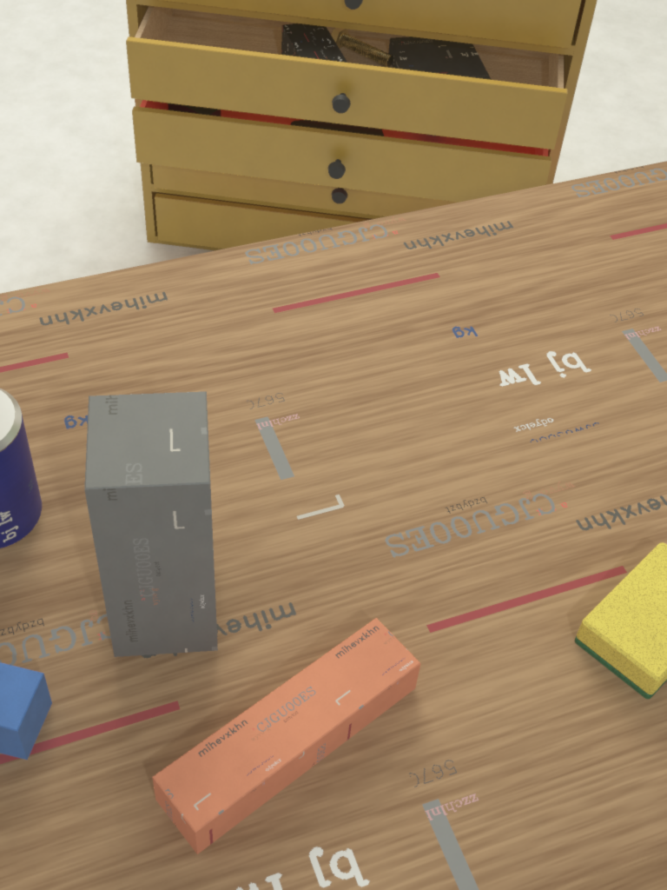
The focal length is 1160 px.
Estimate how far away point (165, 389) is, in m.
0.974
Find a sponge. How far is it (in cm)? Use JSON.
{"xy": [632, 627], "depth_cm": 81.2}
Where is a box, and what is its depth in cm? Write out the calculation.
Pixel: (285, 734)
Opposite edges: (170, 819), (400, 644)
Size in pixels = sqrt((400 - 170)^2 + (819 - 644)^2) = 289 px
Real size: about 18.8 cm
Distance = focal length * real size / size in pixels = 1160 * 18.8 / 289 = 75.5 cm
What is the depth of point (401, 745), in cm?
77.7
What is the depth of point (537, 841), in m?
0.739
